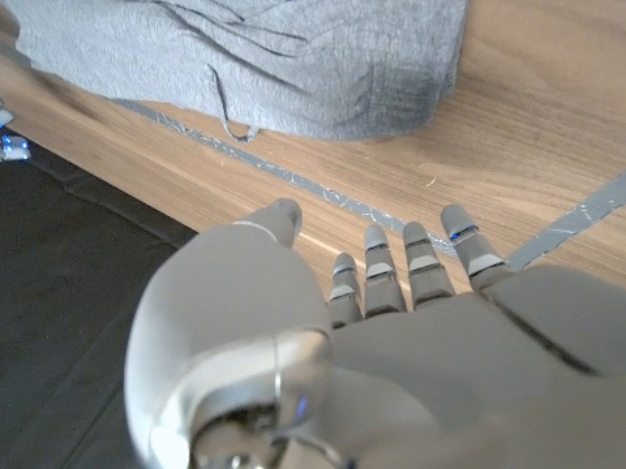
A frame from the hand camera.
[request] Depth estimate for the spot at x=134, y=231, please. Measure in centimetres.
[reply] 56.3
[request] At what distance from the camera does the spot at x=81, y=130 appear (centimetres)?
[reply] 49.5
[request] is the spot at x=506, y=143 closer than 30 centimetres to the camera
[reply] yes
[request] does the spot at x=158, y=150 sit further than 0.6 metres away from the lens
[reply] no
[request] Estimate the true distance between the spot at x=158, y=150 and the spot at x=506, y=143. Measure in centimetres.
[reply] 42.2
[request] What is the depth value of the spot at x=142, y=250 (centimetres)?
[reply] 54.3
